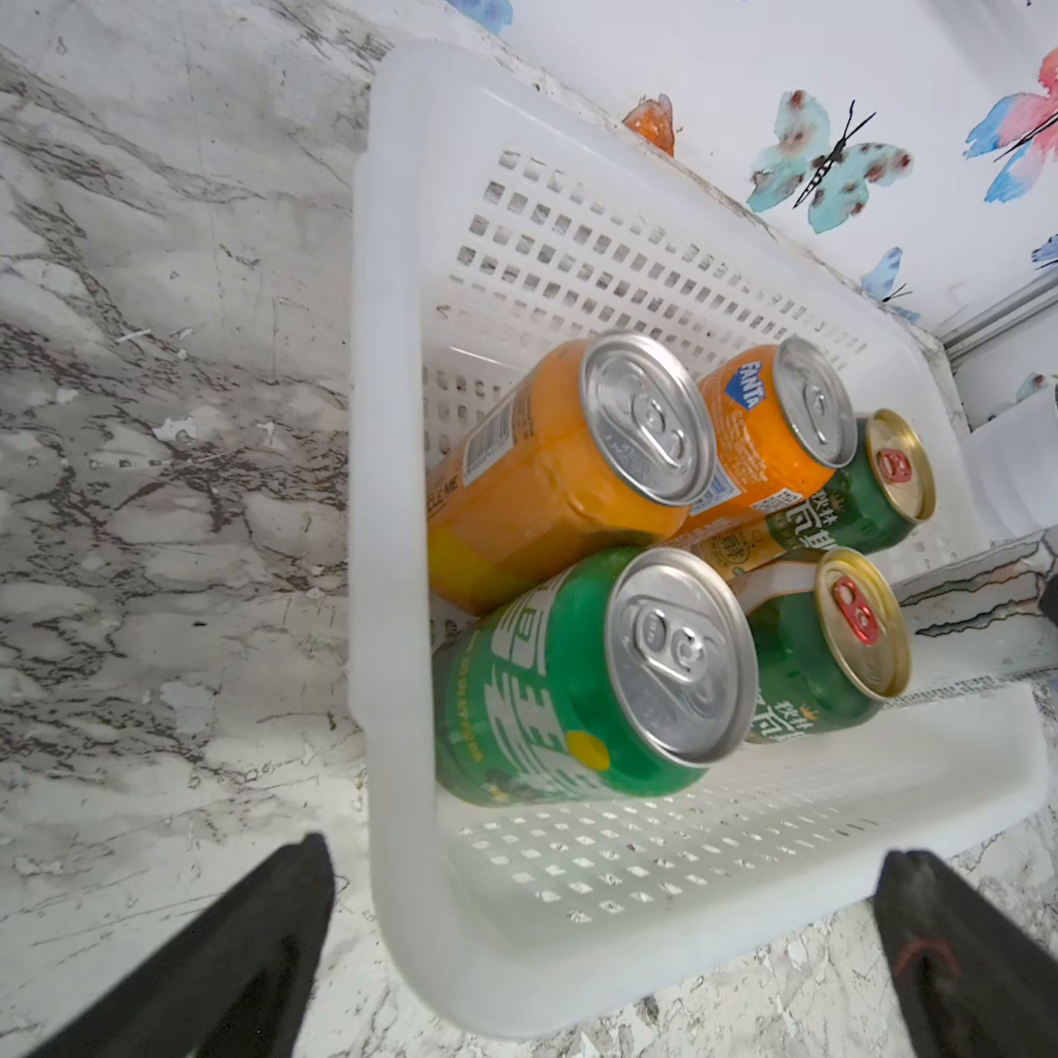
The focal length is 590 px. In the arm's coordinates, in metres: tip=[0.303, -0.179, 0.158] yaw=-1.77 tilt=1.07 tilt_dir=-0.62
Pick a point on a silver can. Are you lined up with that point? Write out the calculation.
Silver can: pixel (1029, 587)
Spot straight below the gripper: (346, 863)
Gap right in the picture ≈ 0.189 m
Gap up in the picture ≈ 0.087 m
Picture right, in the arm's axes = (cos(yaw), sin(yaw)) = (cos(-1.77), sin(-1.77)) = (-0.198, -0.980)
Picture up, in the arm's axes = (-sin(yaw), cos(yaw)) = (0.980, -0.198)
Move = gap right × picture right + gap up × picture up = 0.189 × (-0.198, -0.980) + 0.087 × (0.980, -0.198) = (0.048, -0.202) m
Goal = tip + move = (0.303, -0.179) + (0.048, -0.202) = (0.351, -0.381) m
Length of the move = √(0.048² + (-0.202)²) = 0.208 m
Lined up (within 0.02 m)? 0.208 ≥ 0.02, so no
